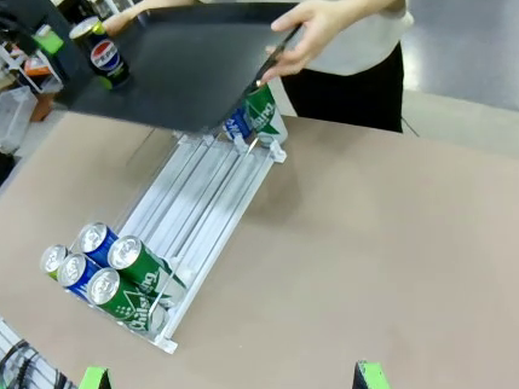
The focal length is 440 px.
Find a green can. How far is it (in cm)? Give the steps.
Pixel: (146, 270)
Edges: (136, 284), (158, 258)
Span in the image = sqrt((158 - 136)^2 + (284 - 258)^2) = 34 px
Real span: about 4.6 cm
Depth = focal length * real span / span in the image = 440 * 4.6 / 34 = 59.5 cm
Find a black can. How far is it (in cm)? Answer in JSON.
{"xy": [90, 36], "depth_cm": 60.5}
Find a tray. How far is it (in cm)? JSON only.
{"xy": [195, 58], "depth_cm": 61.5}
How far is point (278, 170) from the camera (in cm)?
72.9
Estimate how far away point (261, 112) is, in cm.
69.9
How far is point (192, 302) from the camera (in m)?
0.657
